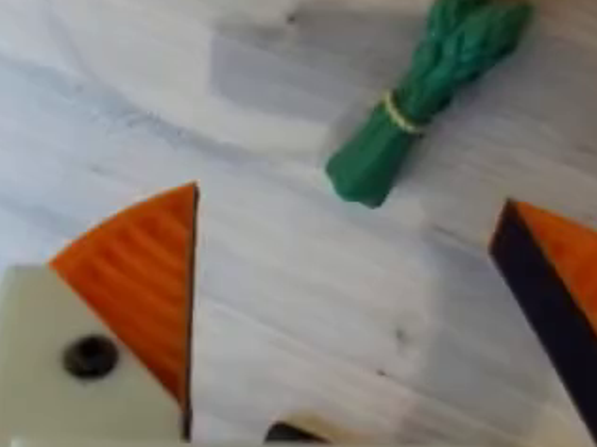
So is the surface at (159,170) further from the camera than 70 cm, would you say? no
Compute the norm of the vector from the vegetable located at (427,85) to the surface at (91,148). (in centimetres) 17 cm
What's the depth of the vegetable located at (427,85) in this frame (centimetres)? 26 cm
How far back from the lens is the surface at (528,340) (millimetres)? 337 mm
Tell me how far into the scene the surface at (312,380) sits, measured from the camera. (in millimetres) 378 mm
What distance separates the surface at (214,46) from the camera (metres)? 0.30 m
